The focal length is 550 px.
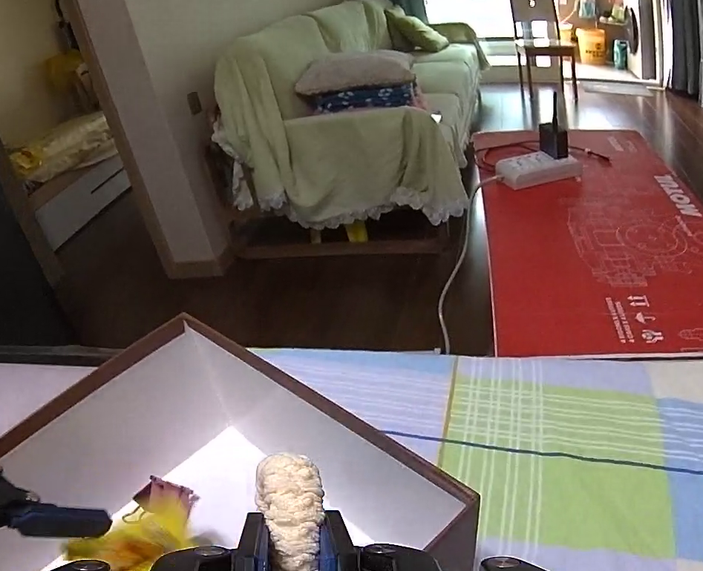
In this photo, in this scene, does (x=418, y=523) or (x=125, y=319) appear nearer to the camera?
(x=418, y=523)

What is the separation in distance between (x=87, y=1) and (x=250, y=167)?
0.904 m

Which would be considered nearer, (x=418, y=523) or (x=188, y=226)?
(x=418, y=523)

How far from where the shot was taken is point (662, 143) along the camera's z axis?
2.919 m

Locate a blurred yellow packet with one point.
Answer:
[139, 546]

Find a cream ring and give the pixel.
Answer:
(291,532)

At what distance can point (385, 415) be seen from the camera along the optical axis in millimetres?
427

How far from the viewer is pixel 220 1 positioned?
219.6cm

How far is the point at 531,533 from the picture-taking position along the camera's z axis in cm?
31.4

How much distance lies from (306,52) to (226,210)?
2.640ft

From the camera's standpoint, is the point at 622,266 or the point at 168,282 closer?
the point at 622,266

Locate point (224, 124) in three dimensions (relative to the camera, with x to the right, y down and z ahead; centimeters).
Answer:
(-45.4, -61.2, 197.5)

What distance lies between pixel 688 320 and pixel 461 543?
1.710ft

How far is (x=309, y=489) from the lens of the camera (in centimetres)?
13.0

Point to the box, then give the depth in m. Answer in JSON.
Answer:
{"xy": [458, 509], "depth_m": 0.228}

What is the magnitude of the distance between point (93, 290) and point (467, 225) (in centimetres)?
170.0

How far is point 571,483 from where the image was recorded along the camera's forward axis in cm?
34.2

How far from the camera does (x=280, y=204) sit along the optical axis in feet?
6.624

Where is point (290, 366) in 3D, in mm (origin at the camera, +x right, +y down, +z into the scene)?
(-55, 73, 496)

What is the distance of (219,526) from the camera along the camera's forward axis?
1.151 feet
